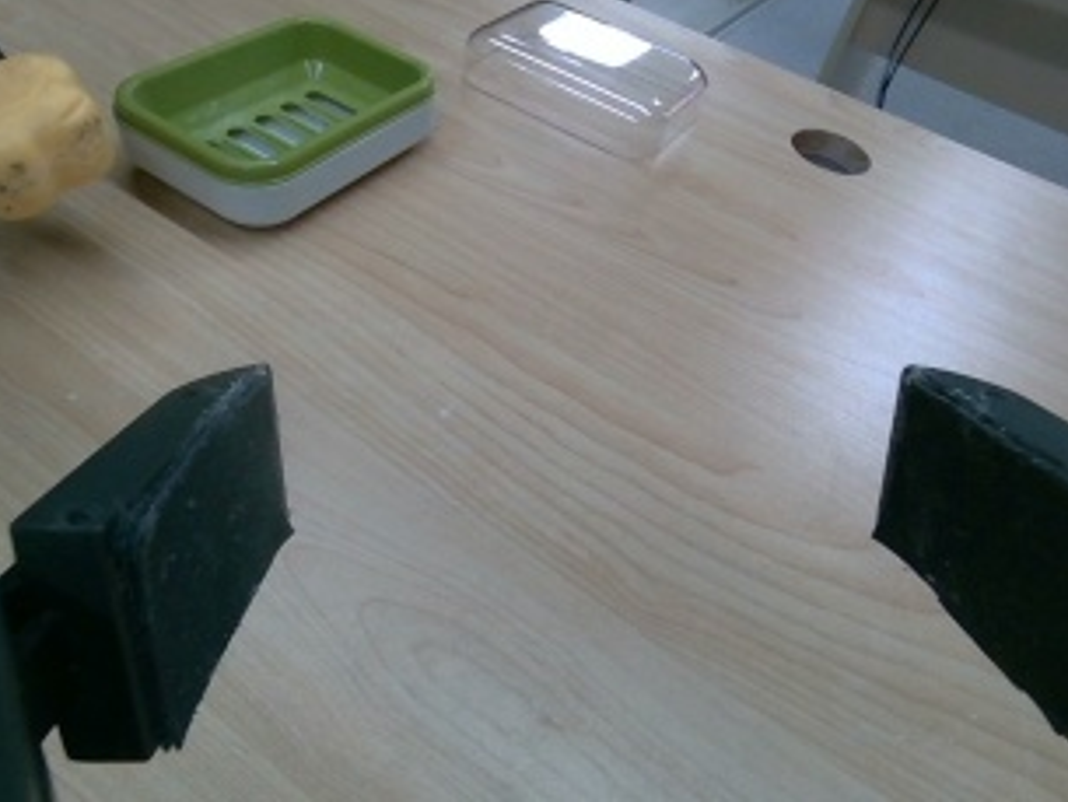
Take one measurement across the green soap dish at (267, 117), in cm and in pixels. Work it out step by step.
True span ≈ 13.7 cm
Opposite edges: (149, 169), (425, 69)
Span in the image = √((425 − 149)² + (169 − 69)²) = 294 px
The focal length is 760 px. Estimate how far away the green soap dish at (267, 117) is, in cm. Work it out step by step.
Depth = focal length × true span ÷ span in the image = 760 × 13.7 ÷ 294 = 35.4 cm
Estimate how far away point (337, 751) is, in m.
0.199
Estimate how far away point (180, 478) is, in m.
0.070
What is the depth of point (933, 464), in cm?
8.9
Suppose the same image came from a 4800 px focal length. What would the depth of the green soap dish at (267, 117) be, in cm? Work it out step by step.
Depth = focal length × true span ÷ span in the image = 4800 × 13.7 ÷ 294 = 223.7 cm
